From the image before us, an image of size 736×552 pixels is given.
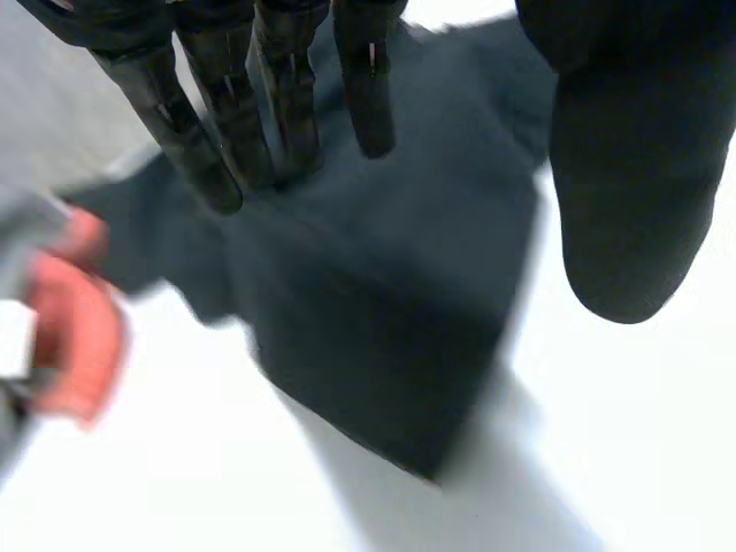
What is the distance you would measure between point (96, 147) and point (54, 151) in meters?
0.051

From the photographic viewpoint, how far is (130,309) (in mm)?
333

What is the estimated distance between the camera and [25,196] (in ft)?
1.311

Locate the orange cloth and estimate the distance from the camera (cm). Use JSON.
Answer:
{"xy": [75, 334], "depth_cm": 32.9}

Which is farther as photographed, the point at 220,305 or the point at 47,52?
the point at 47,52

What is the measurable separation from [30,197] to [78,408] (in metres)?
0.221

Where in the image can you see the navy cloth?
(369, 322)

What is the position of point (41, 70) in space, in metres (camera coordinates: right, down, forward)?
(-0.419, -0.268, 0.573)

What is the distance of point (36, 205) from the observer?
1.316 ft

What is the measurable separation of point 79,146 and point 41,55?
0.117 metres

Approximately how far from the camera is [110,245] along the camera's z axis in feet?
1.267

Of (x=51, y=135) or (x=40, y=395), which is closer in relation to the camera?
(x=40, y=395)

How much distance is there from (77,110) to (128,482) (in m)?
0.566

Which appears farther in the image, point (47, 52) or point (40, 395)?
point (47, 52)

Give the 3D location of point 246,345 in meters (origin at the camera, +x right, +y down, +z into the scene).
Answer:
(-0.075, 0.040, 0.277)

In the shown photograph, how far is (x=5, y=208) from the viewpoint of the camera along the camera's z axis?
0.384 m

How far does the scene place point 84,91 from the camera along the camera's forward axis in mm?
602

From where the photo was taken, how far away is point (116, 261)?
37.4 centimetres

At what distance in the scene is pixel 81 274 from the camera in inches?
13.66
